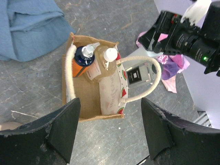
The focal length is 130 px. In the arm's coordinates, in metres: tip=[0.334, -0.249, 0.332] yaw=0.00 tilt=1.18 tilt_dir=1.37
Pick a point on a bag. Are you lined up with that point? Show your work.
Bag: at (89, 102)
Spot straight below the gripper: (68, 111)
Gap right in the image: about 0.068 m
Gap up in the image: about 0.029 m
Image right, in the arm's axes = (cos(yaw), sin(yaw)) = (cos(0.00), sin(0.00)) = (1.000, 0.000)
Image up, in the arm's axes = (-sin(yaw), cos(yaw)) = (0.000, 1.000)
Move = gap right * image right + gap up * image up = 0.068 * (1.000, 0.000) + 0.029 * (0.000, 1.000) = (0.068, 0.029) m
Target = tip + move = (0.334, -0.249) + (0.068, 0.029) = (0.402, -0.220) m
Distance to move = sqrt(0.068^2 + 0.029^2) = 0.074 m
Lined up (within 0.02 m)? 0.074 >= 0.02, so no
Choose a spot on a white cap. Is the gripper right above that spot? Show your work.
White cap: at (110, 54)
Spot straight below the gripper: (68, 111)
Gap right in the image: about 0.063 m
Gap up in the image: about 0.128 m
Image right, in the arm's axes = (cos(yaw), sin(yaw)) = (cos(0.00), sin(0.00)) = (1.000, 0.000)
Image up, in the arm's axes = (-sin(yaw), cos(yaw)) = (0.000, 1.000)
Move = gap right * image right + gap up * image up = 0.063 * (1.000, 0.000) + 0.128 * (0.000, 1.000) = (0.063, 0.128) m
Target = tip + move = (0.334, -0.249) + (0.063, 0.128) = (0.397, -0.121) m
Distance to move = sqrt(0.063^2 + 0.128^2) = 0.143 m
Lined up (within 0.02 m)? 0.143 >= 0.02, so no
